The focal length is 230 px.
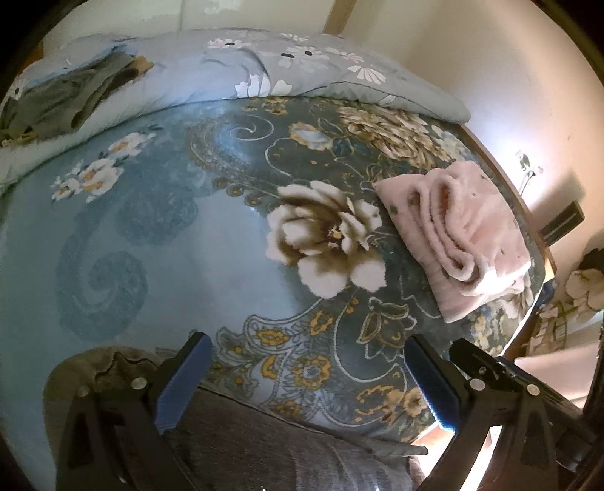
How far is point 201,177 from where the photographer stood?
0.271 m

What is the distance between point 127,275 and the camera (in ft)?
0.647

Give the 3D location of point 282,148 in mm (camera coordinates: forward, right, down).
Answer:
(325, -35, -177)

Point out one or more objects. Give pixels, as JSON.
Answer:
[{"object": "quilt", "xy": [211, 72]}, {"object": "unfolded grey garment", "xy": [72, 102]}]

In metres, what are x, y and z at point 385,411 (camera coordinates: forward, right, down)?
(0.203, 0.088, 0.162)

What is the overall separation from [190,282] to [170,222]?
8.2cm

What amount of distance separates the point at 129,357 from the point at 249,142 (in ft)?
1.080

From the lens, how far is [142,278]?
7.87 inches

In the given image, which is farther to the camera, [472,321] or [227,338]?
[472,321]

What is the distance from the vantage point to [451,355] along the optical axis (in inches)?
5.15

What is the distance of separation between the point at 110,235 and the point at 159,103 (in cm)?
29.3

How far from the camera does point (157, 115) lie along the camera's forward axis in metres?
0.311

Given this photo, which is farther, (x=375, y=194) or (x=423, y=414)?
(x=375, y=194)

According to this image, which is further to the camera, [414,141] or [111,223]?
[414,141]

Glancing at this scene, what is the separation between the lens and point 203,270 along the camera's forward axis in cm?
22.0

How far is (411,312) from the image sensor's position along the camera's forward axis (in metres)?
0.252

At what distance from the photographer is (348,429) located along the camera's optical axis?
18.8 centimetres

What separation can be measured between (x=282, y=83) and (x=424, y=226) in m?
0.404
